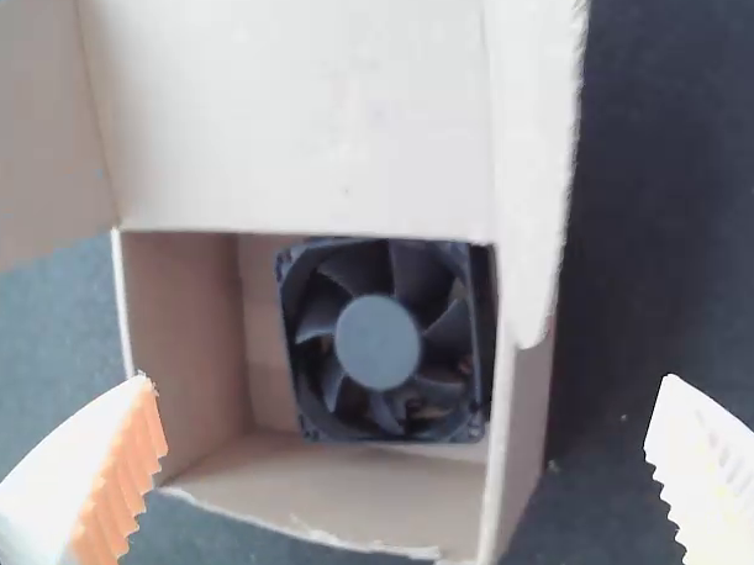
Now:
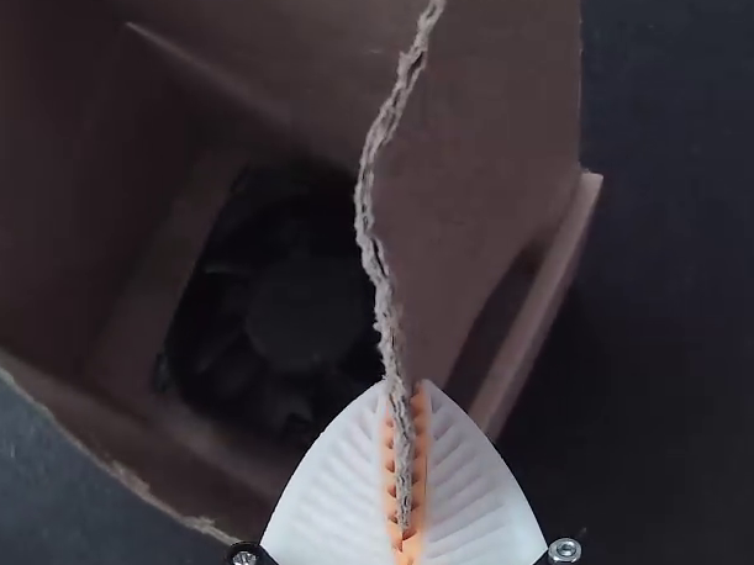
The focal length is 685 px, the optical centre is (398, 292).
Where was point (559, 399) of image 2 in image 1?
[577, 312]
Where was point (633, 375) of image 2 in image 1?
[632, 279]
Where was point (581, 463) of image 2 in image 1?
[610, 359]
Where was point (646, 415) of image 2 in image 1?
[651, 308]
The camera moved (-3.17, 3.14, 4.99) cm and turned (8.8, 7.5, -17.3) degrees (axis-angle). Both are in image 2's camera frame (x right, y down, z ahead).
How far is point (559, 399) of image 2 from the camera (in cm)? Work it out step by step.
Match in image 1: (577, 312)
Lens distortion: small
With the camera's turn undone = (577, 312) rotated by (-8.8, -7.5, 17.3) degrees = (458, 455)
Parallax in x = 458 - 559 = -101 px
Pixels from centre = 458 - 398 = 60 px
Depth = (focal length × move right - pixels from centre × move ahead) / parallax = (685 × (-3.17) - 60 × 4.99) / (-101) = (-2171.45 - 299.4) / (-101) = -2470.85 / (-101) = 24.5 cm
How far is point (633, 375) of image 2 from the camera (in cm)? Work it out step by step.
Match in image 1: (632, 279)
Lens distortion: too large to triangulate
Depth ≈ 23.7 cm
